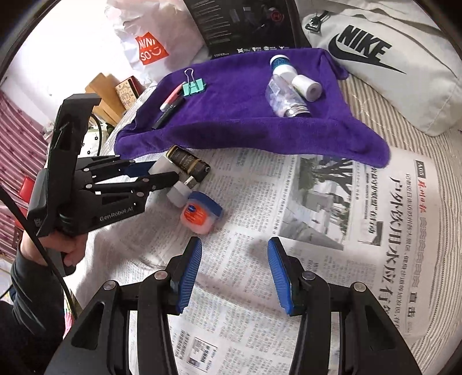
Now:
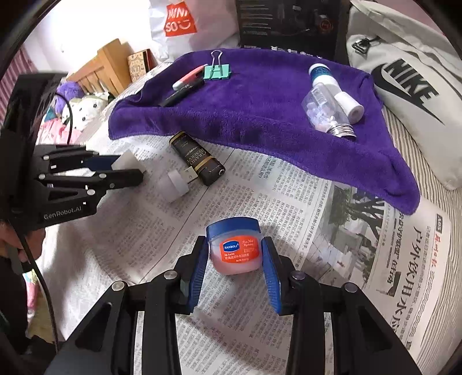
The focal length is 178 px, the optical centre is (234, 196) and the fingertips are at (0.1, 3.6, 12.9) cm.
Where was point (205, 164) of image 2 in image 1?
[194, 166]
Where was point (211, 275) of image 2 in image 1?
[210, 248]
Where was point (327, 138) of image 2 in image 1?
[284, 121]
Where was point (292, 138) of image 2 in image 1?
[258, 129]
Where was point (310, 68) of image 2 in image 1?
[270, 62]
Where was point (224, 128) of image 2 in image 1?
[205, 135]
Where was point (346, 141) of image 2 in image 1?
[298, 118]
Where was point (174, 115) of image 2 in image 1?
[164, 135]
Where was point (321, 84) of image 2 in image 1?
[275, 75]
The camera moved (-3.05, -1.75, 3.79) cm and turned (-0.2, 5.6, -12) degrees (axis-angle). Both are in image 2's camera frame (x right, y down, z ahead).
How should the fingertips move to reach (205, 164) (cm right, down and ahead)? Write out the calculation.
Same point in image 1: (194, 166)
Lens distortion: small
Corrected for the turn = (194, 166) rotated by (0.2, -5.6, 12) degrees = (183, 155)
Disparity in x = 183 - 205 = -22 px
Pixels from centre = 183 - 234 = -51 px
Depth = (focal length * move right - pixels from centre * move ahead) / disparity = (178 * (-3.05) - (-51) * 3.79) / (-22) = (-542.9 - (-193.29)) / (-22) = -349.61 / (-22) = 15.9 cm
Right of the camera = (x - centre x) * depth / focal length = (205 - 234) * 15.9 / 178 = -2.6 cm
Down from the camera = (y - centre y) * depth / focal length = (164 - 196) * 15.9 / 178 = -2.9 cm
Offset = (right, down, depth) - fingertips = (-2.6, -2.9, 15.9) - (0.1, 3.6, 12.9) = (-2.7, -6.5, 3.0) cm
Between the fingers? no
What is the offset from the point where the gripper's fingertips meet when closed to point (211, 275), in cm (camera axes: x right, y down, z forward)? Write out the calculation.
Same point in image 1: (210, 248)
Lens distortion: too large to triangulate
Depth by eye: about 11.9 cm
Right of the camera: about -1.7 cm
Down from the camera: about 5.7 cm
Offset = (right, down, depth) - fingertips = (-1.7, 5.7, 11.9) - (0.1, 3.6, 12.9) = (-1.8, 2.1, -1.0) cm
Between the fingers? maybe
